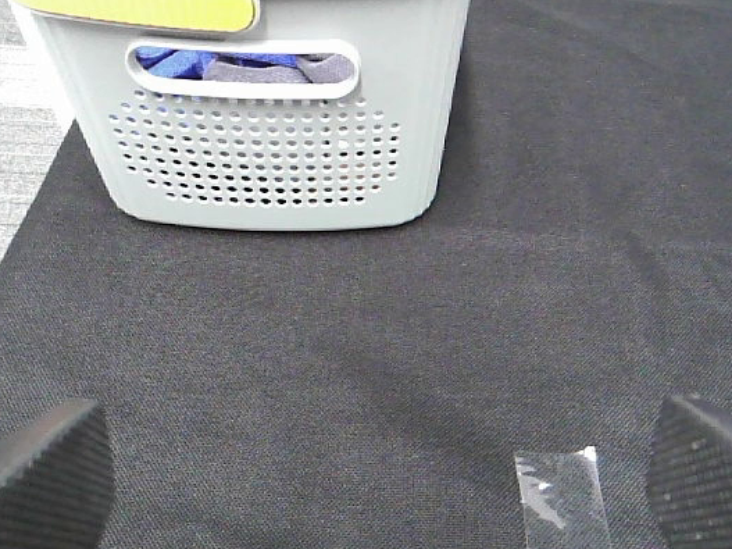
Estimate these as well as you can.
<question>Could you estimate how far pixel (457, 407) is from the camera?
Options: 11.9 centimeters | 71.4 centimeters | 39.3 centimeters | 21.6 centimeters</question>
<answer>39.3 centimeters</answer>
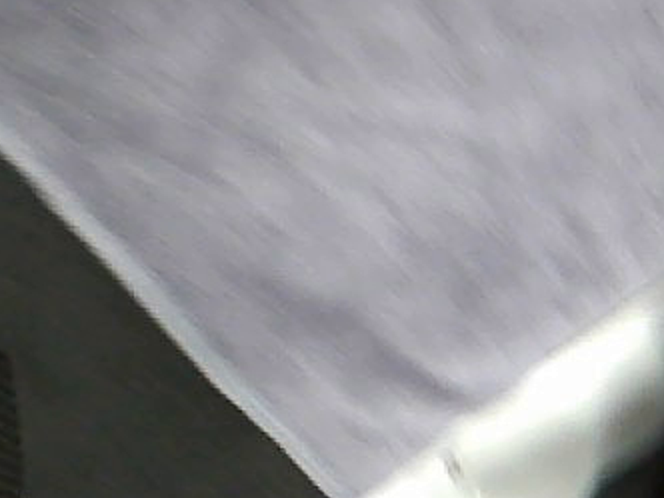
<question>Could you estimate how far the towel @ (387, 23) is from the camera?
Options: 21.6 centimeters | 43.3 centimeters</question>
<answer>21.6 centimeters</answer>
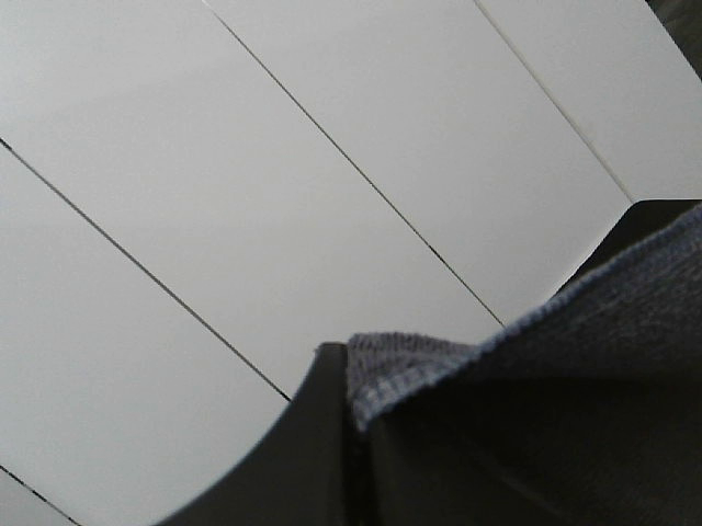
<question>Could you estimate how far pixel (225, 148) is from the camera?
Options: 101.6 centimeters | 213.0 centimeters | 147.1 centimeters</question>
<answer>101.6 centimeters</answer>
